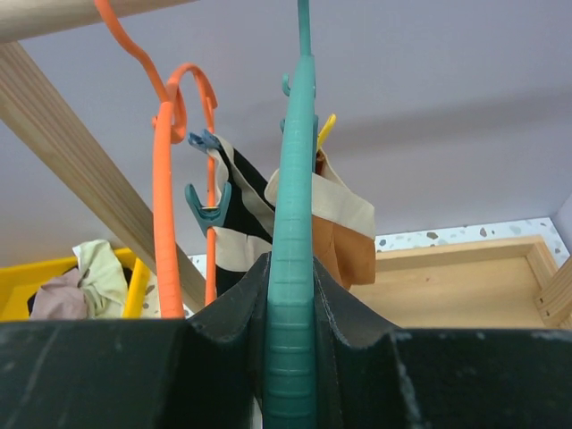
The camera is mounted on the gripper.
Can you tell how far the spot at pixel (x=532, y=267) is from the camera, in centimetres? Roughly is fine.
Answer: 61 centimetres
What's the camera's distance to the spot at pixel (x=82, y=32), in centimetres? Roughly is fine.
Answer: 40 centimetres
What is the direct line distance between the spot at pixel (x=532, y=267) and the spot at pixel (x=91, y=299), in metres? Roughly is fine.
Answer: 0.81 metres
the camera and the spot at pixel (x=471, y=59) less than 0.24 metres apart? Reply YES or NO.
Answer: NO
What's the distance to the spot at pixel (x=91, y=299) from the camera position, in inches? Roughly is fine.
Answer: 26 inches
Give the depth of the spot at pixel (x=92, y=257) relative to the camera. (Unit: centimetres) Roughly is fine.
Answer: 72 centimetres
